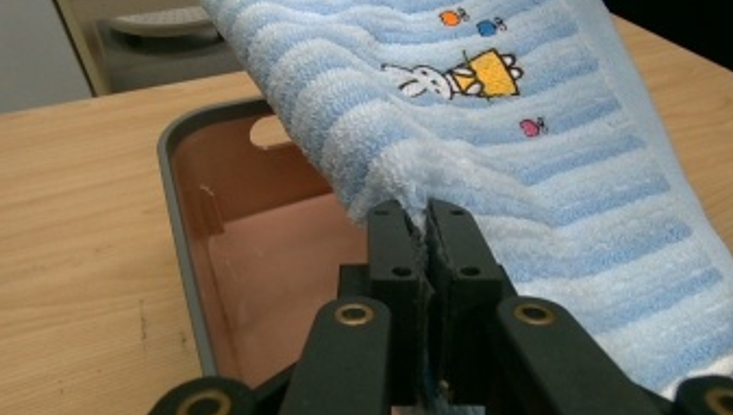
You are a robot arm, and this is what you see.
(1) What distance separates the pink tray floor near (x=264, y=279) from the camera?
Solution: around 0.299 meters
